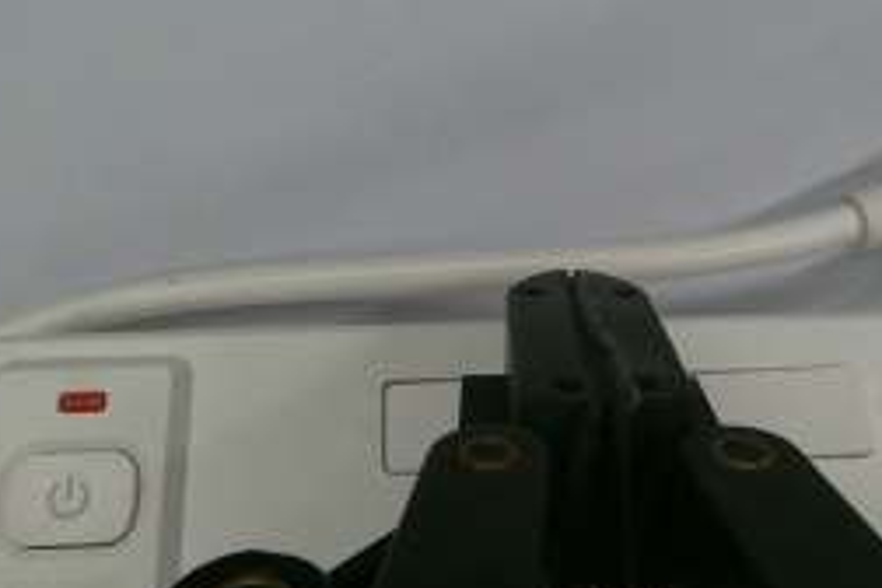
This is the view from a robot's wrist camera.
Which way, right or left, should the power button be shifted to be centred horizontally in the image?
right
With the gripper camera view in mind, would the power button be wider than 30 millimetres?
no
